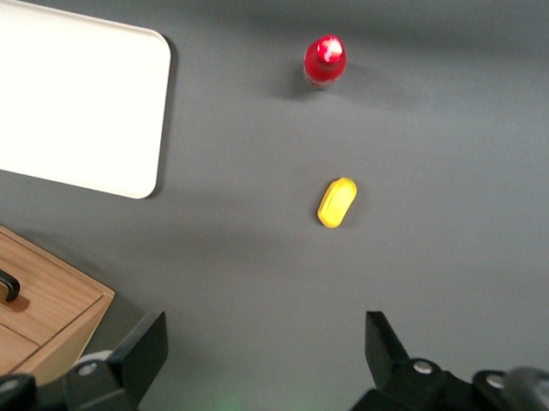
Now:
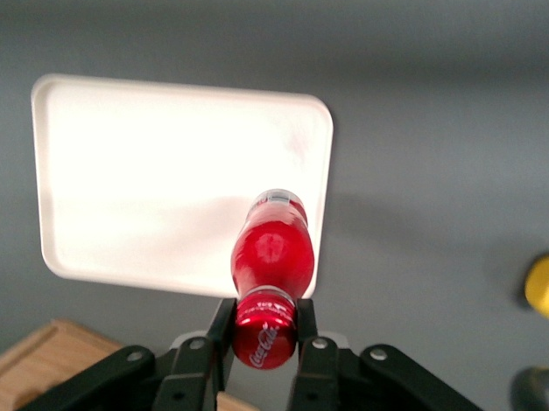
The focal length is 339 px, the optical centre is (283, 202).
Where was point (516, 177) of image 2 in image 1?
[314, 115]
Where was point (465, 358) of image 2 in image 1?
[275, 262]
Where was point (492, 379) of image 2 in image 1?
[295, 281]
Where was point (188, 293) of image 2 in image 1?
[58, 185]
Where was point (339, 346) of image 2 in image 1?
on the gripper
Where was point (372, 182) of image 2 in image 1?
[203, 107]
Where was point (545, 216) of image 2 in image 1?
[336, 150]
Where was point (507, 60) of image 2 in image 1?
[307, 19]
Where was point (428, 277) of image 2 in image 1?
[246, 191]
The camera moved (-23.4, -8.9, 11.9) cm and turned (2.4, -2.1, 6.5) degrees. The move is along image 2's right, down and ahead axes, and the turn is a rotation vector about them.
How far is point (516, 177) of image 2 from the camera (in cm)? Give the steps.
In image 1: (314, 115)
Lens distortion: small
With the camera's turn undone = (314, 115) rotated by (-2.4, 2.1, -6.5) degrees = (317, 126)
Disparity in x = 317 - 516 = -199 px
Pixels from centre = 317 - 283 = 34 px
Depth = (focal length * move right - pixels from centre * move ahead) / disparity = (339 * (-23.4) - 34 * 11.9) / (-199) = (-7932.6 - 404.6) / (-199) = -8337.2 / (-199) = 41.9 cm
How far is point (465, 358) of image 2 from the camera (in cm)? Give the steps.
In image 1: (275, 262)
Lens distortion: small
With the camera's turn undone = (275, 262) rotated by (-2.4, 2.1, -6.5) degrees = (295, 277)
Disparity in x = 295 - 465 = -170 px
Pixels from centre = 295 - 283 = 12 px
Depth = (focal length * move right - pixels from centre * move ahead) / disparity = (339 * (-23.4) - 12 * 11.9) / (-170) = (-7932.6 - 142.8) / (-170) = -8075.4 / (-170) = 47.5 cm
